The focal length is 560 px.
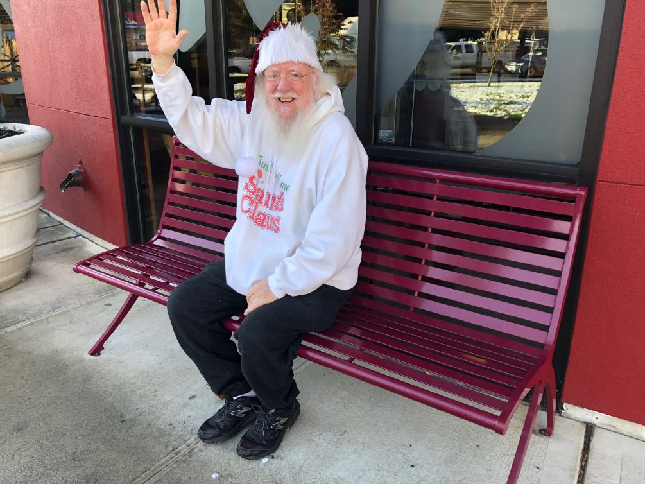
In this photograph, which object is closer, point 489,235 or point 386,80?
point 489,235

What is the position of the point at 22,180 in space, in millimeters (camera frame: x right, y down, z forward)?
(-1928, -394, 3574)

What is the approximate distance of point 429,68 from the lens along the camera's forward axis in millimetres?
2515

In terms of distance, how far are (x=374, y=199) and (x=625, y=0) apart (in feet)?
3.74

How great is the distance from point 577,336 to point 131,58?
10.7 ft

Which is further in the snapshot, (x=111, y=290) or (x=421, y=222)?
(x=111, y=290)

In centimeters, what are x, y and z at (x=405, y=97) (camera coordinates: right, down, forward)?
(39, -68, 261)

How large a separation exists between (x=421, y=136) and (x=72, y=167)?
10.1 ft

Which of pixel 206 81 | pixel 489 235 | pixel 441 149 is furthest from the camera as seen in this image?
pixel 206 81

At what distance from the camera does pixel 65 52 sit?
4183 millimetres

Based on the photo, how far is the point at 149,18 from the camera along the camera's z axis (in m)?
2.17

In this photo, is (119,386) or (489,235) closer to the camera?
(489,235)

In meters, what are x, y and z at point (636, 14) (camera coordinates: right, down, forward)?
(1.06, -0.77, 1.88)

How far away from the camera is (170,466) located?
2.13 meters

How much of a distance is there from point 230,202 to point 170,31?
35.8 inches

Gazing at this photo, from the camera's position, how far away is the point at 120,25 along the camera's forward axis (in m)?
3.73

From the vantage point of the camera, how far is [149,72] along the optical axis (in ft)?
12.6

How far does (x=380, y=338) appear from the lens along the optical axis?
2.03 meters

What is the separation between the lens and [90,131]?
4.14 m

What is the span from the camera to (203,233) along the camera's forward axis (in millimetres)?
2894

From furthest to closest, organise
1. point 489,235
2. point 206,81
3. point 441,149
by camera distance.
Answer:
point 206,81
point 441,149
point 489,235

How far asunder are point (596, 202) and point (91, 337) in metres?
2.60

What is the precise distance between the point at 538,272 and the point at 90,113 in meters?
3.38
